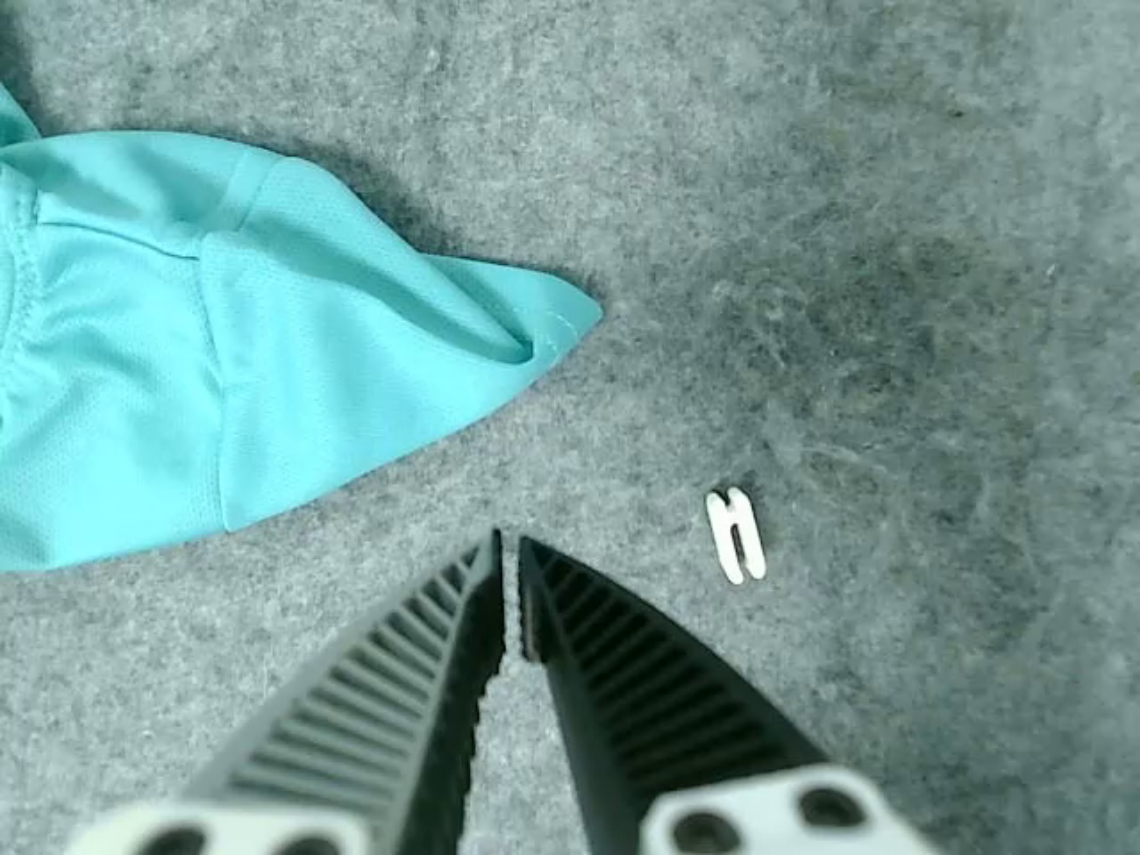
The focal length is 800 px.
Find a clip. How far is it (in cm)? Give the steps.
Position in the image: (734, 537)
Endpoints: (725, 490), (744, 569)
Size in the image = √((744 - 725)² + (569 - 490)²) = 81 px
Physical size ≈ 1.9 cm
Distance from the camera = focal length × physical size / size in the image = 800 × 1.9 / 81 = 18.8 cm
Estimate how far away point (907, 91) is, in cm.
17.5
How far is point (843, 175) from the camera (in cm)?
17.7
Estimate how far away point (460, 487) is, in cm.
19.1
